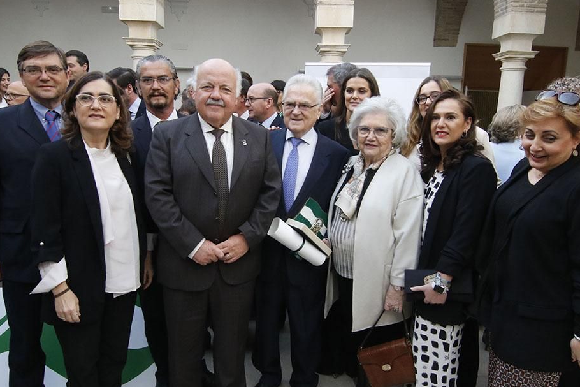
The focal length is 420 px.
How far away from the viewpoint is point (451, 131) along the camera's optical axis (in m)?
2.11

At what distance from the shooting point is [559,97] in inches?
67.5

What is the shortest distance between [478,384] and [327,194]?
178cm

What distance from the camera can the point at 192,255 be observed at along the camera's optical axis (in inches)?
79.1

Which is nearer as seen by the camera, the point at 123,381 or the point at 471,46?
the point at 123,381

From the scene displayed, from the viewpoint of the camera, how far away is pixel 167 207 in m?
1.99

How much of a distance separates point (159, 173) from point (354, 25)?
9.84m

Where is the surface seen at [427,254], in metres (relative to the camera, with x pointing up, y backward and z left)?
(-0.31, -2.13, -0.69)

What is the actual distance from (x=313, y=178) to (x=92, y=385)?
61.1 inches

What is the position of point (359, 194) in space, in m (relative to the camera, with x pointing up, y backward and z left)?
(-0.01, -2.27, -0.37)

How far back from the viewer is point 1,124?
2048mm

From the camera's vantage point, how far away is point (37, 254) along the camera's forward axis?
187cm

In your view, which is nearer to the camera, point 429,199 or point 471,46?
point 429,199

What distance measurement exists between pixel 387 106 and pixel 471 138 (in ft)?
1.49

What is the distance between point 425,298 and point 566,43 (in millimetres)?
11965

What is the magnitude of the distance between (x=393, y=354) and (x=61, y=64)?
2.27 metres

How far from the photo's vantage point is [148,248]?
2294mm

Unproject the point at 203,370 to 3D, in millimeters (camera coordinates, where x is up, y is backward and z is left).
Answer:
(-1140, -2693, 560)

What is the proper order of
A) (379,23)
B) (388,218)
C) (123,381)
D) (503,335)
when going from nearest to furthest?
1. (503,335)
2. (388,218)
3. (123,381)
4. (379,23)

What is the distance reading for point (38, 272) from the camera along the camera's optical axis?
207 cm

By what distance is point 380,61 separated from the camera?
10.7 meters

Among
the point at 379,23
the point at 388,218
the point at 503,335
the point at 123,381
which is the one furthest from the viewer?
the point at 379,23

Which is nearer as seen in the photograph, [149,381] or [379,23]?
[149,381]
